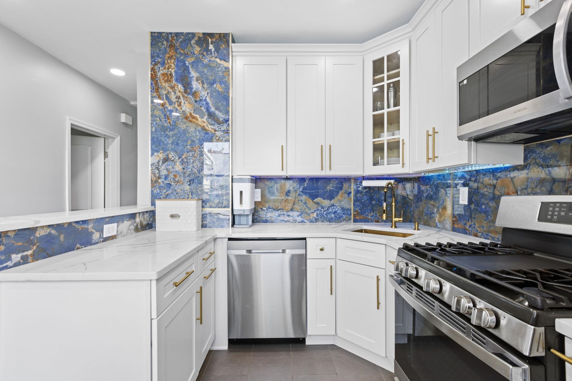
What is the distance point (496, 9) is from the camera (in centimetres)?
125

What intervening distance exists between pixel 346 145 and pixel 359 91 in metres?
0.50

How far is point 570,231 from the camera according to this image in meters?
1.09

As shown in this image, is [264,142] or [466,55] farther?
[264,142]

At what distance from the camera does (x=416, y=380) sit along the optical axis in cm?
122

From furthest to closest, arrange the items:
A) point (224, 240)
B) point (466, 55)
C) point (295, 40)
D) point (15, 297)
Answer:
1. point (295, 40)
2. point (224, 240)
3. point (466, 55)
4. point (15, 297)

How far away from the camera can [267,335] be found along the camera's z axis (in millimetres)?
2111

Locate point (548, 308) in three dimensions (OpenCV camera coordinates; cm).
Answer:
(66, 30, 67)

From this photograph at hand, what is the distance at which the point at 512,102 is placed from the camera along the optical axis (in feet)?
3.63

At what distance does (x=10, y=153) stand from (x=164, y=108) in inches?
54.9

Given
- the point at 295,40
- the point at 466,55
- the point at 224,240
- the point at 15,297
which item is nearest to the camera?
the point at 15,297

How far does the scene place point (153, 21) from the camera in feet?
7.34

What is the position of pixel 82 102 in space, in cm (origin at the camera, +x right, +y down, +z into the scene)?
(-249, -107, 326)

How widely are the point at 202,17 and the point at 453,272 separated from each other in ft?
8.07

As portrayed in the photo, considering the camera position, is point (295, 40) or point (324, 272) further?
point (295, 40)

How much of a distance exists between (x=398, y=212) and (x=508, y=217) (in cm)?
129

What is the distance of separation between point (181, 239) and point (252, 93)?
1.40 m

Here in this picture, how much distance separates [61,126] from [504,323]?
3.94 m

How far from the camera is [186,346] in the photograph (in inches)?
57.1

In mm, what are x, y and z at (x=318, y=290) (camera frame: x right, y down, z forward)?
(259, 799, 2129)

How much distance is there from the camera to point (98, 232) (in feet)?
5.55

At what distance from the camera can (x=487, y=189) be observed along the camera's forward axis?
1.69 metres

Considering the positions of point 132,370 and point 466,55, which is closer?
point 132,370
